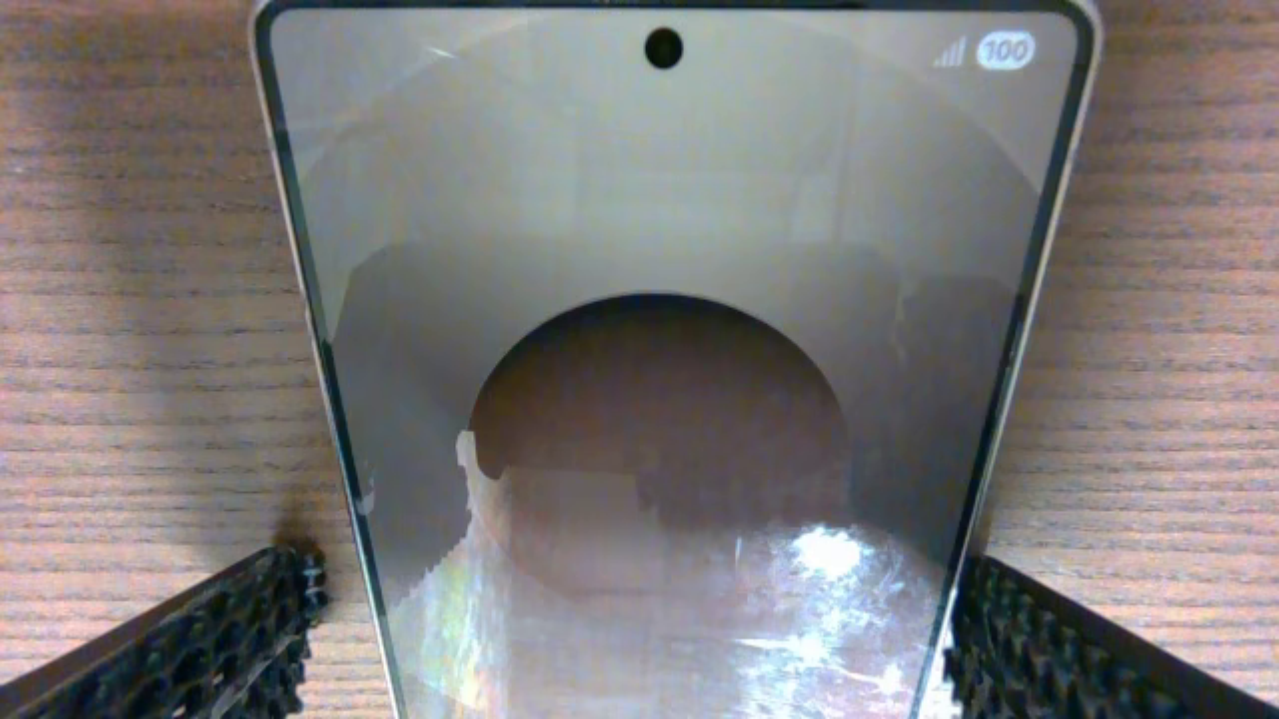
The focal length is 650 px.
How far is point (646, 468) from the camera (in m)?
0.081
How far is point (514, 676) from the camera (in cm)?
9.8
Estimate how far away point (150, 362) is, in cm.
8.3
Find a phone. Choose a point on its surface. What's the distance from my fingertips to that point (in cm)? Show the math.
Where the fingertips would meet: pixel (637, 590), depth ~ 9.5 cm
Phone: pixel (672, 220), depth ~ 6.8 cm
Ahead = object depth - fingertip depth = 6.8 - 9.5 = -2.7 cm
Right of the fingertips ~ 0.4 cm
Down from the fingertips ~ -4.8 cm
Distance = sqrt(ahead**2 + right**2 + down**2) = sqrt((-2.7)**2 + 0.4**2 + (-4.8)**2) = 5.5 cm
